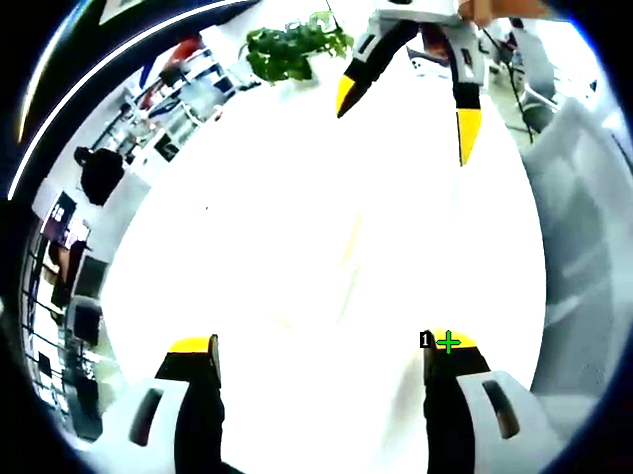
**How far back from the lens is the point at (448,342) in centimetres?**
8.0 cm.

